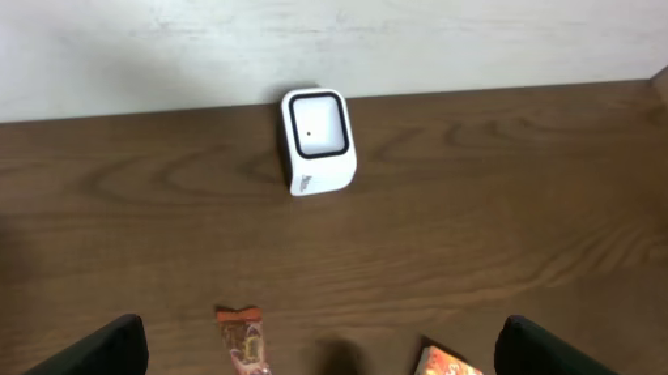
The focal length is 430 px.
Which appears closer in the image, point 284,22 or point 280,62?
point 284,22

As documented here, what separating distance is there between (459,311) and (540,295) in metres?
0.137

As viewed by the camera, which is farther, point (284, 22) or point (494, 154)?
point (494, 154)

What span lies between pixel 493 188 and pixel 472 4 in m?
0.279

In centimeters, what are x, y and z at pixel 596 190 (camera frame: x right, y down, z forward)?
(45.1, 0.5, 74.3)

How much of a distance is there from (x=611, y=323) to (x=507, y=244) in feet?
0.604

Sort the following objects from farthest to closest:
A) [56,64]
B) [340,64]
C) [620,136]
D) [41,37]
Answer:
1. [620,136]
2. [340,64]
3. [56,64]
4. [41,37]

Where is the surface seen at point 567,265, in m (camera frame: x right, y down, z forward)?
(0.354, 0.119, 0.654)

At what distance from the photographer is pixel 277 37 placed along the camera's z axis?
20.47 inches

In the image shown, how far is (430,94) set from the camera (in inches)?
29.04

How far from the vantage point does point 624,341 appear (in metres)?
0.620

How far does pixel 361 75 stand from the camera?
0.639 metres

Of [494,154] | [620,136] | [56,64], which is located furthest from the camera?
[620,136]

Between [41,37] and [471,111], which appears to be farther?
[471,111]

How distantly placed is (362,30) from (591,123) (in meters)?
0.531

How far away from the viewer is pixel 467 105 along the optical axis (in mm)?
750

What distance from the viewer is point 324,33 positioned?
1.757 feet

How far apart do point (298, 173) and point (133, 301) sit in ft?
0.790

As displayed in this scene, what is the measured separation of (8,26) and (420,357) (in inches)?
22.78

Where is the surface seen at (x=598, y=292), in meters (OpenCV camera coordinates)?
(0.395, 0.157, 0.647)

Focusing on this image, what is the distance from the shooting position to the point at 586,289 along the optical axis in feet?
2.111

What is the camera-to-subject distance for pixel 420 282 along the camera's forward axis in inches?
22.59

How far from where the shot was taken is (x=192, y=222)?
1.720 feet
